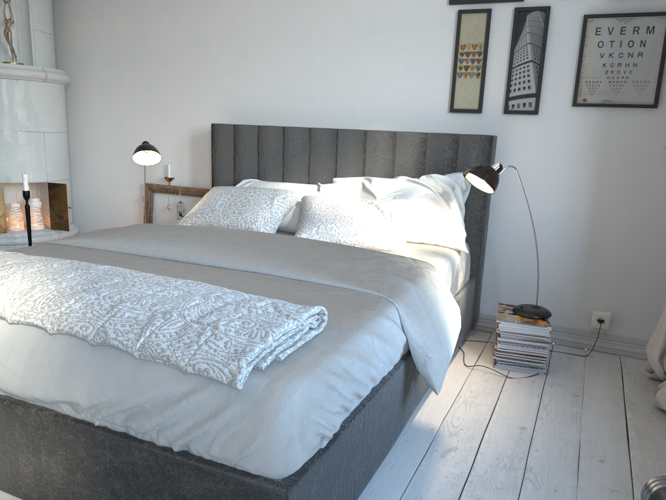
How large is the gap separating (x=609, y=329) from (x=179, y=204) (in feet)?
8.84

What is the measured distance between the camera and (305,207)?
8.81 ft

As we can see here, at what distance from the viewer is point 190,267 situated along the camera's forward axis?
2.01 metres

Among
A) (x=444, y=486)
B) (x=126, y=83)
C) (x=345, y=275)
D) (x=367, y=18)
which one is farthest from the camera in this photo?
(x=126, y=83)

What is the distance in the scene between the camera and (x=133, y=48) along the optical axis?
3815 mm

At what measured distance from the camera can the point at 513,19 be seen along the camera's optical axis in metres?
2.84

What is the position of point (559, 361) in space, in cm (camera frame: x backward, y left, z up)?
(-278, -109, -48)

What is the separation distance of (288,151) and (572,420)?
2024 mm

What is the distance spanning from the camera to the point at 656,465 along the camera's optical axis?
192cm

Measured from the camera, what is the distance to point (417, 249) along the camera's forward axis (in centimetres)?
261

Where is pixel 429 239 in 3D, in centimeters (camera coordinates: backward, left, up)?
(-270, -45, 10)

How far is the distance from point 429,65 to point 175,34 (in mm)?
1681

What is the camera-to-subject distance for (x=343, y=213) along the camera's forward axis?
2.59 metres

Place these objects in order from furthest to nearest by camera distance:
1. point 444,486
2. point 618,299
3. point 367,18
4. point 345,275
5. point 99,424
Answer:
point 367,18
point 618,299
point 345,275
point 444,486
point 99,424

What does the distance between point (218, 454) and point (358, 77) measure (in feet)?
8.10

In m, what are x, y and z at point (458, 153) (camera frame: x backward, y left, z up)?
(-2.92, -0.63, 0.54)

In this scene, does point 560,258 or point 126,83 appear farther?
point 126,83

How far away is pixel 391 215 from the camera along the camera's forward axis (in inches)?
103

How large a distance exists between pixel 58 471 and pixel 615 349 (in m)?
2.56

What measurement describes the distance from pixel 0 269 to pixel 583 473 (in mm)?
1908

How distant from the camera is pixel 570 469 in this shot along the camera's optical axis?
188cm

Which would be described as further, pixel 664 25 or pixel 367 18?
pixel 367 18
